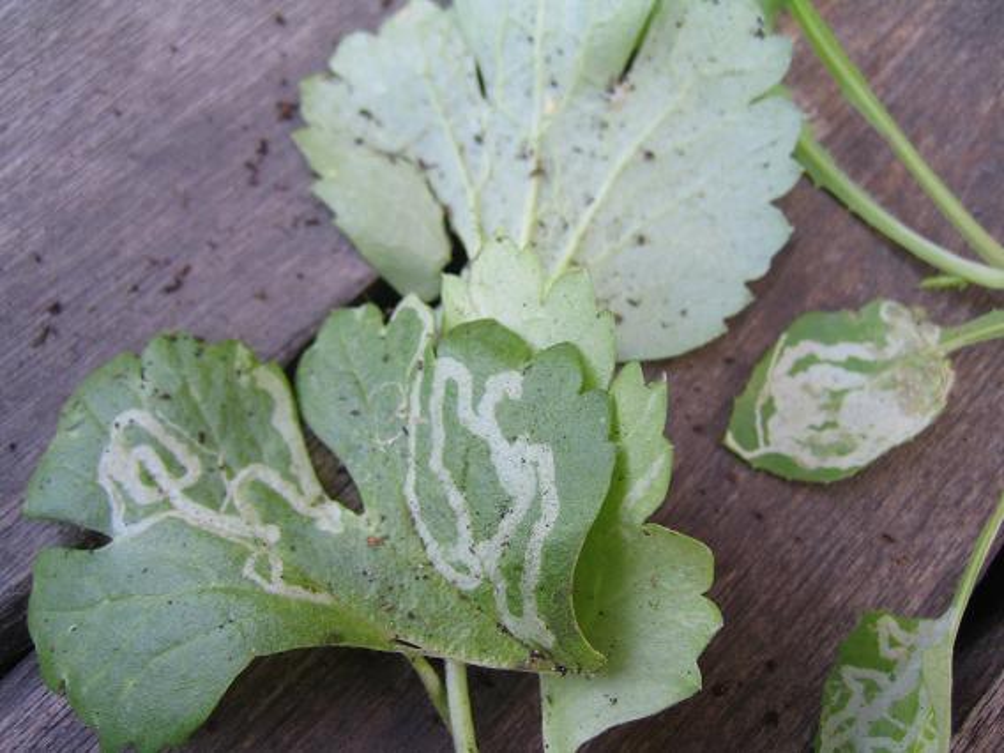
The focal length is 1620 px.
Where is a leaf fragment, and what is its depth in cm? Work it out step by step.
Position in the image: (842, 393)
Edge pixels: (732, 449), (941, 340)
Size in the image = √((941 - 732)² + (449 - 340)²) = 236 px
True size ≈ 2.6 cm
Depth = focal length · true size / size in the image = 1620 · 2.6 / 236 = 17.8 cm
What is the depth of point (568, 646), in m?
0.158
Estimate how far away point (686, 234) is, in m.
0.179
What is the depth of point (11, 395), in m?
0.175
